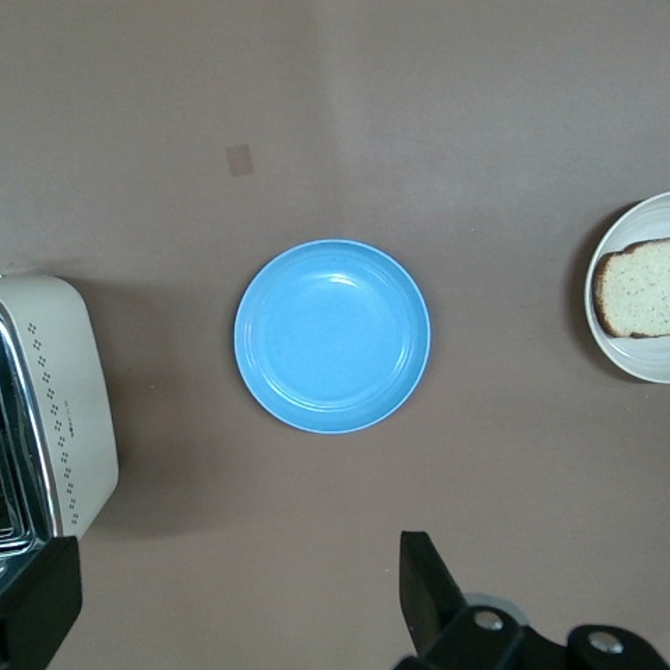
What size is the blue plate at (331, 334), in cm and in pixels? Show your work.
Physical span ~ 19.7 cm
Edge pixels: (235, 337), (429, 337)
Span in the image = 429 - 235 = 194 px
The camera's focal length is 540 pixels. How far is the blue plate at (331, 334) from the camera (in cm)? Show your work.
Depth = focal length * physical span / span in the image = 540 * 19.7 / 194 = 54.8 cm
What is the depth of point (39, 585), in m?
0.124
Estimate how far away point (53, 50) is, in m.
0.525
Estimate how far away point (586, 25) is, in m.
0.532
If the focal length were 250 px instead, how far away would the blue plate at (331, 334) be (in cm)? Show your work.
Depth = focal length * physical span / span in the image = 250 * 19.7 / 194 = 25.4 cm
